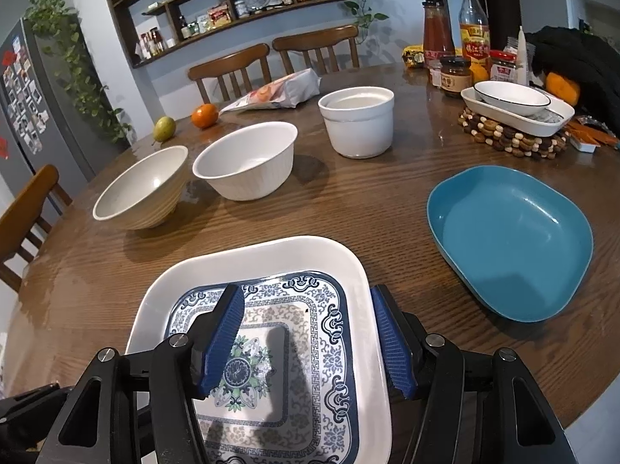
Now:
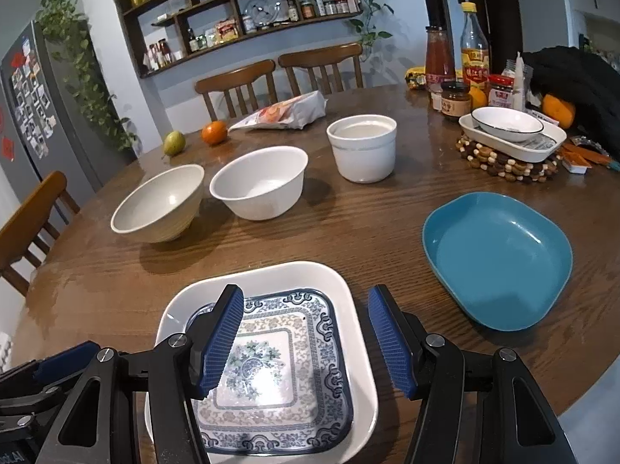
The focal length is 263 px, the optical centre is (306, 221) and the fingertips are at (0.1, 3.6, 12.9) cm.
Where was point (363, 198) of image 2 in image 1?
[358, 174]
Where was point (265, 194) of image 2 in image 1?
[249, 171]
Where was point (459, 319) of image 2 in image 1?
[470, 308]
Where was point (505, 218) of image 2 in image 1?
[515, 194]
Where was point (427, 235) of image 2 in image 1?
[432, 211]
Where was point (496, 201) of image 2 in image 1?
[505, 175]
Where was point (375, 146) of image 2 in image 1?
[371, 116]
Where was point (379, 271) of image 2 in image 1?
[377, 253]
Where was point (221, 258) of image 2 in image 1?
[204, 242]
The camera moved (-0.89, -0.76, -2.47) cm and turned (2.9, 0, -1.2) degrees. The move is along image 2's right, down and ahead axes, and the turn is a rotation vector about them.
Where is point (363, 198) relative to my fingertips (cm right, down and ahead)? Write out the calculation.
Same point in image 1: (358, 174)
Lens distortion: small
Without the rotation = (358, 174) rotated by (-2.9, 0, 1.2) degrees = (358, 189)
Parallax in y = 189 - 198 = -9 px, too small to triangulate
Depth by eye ≈ 28.0 cm
Right of the camera = (x - centre x) * depth / focal length = (363 - 306) * 28.0 / 263 = 6.1 cm
Down from the camera = (y - centre y) * depth / focal length = (198 - 221) * 28.0 / 263 = -2.4 cm
Offset = (right, down, depth) - fingertips = (6.1, -2.4, 28.0) - (0.1, 3.6, 12.9) = (6.0, -6.0, 15.1) cm
Would closing now pinch that exact spot? no
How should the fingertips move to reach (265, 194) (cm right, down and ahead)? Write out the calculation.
Same point in image 1: (249, 171)
Lens distortion: small
Without the rotation = (249, 171) rotated by (-2.9, 0, 1.2) degrees = (250, 184)
Parallax in x = 250 - 265 = -15 px
Pixels from centre = 250 - 306 = -56 px
Depth = (focal length * move right - pixels from centre * move ahead) / parallax = (263 * (-0.89) - (-56) * (-2.47)) / (-15) = (-234.07 - 138.32) / (-15) = -372.39 / (-15) = 24.8 cm
Right of the camera = (x - centre x) * depth / focal length = (265 - 306) * 24.8 / 263 = -3.9 cm
Down from the camera = (y - centre y) * depth / focal length = (194 - 221) * 24.8 / 263 = -2.5 cm
Offset = (right, down, depth) - fingertips = (-3.9, -2.5, 24.8) - (0.1, 3.6, 12.9) = (-4.0, -6.1, 11.9) cm
Would closing now pinch that exact spot? no
